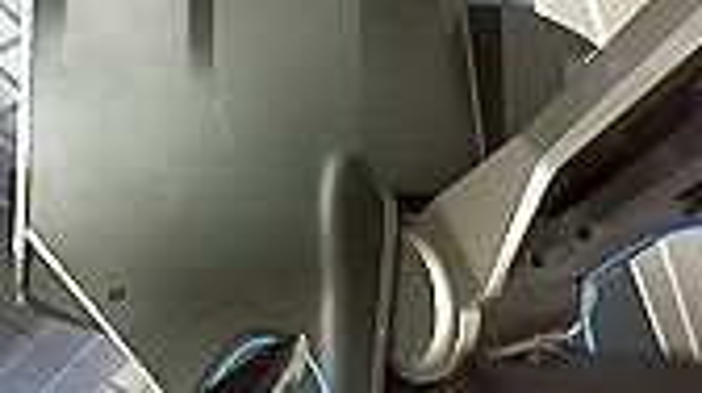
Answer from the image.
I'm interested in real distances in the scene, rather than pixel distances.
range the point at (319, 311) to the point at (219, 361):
80 mm
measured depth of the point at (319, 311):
293 mm
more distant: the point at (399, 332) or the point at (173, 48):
the point at (399, 332)
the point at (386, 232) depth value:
277 mm
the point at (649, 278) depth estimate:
1272 mm
